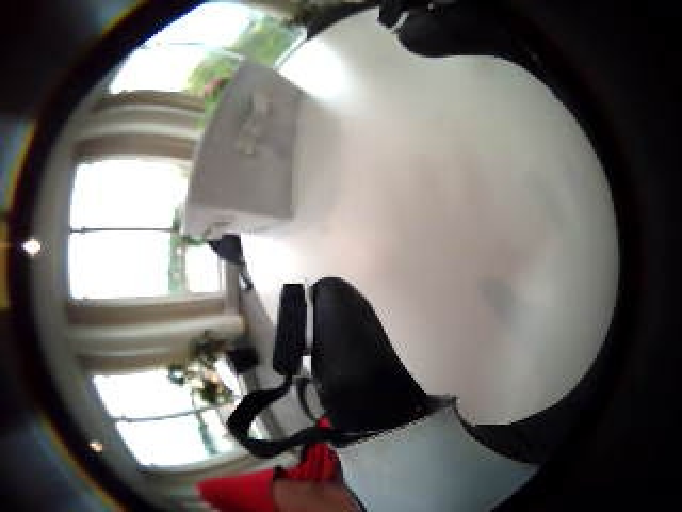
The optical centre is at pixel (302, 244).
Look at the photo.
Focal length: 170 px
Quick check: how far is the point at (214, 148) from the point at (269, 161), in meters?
Estimated: 0.082 meters.
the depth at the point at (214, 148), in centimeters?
The camera is 17.4 centimeters from the point at (214, 148).
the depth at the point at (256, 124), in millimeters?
About 208 millimeters.
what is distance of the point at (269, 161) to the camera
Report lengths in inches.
Maybe 8.9 inches.
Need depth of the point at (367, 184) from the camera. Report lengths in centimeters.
Around 15.9 centimeters.
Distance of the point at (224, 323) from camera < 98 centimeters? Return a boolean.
false
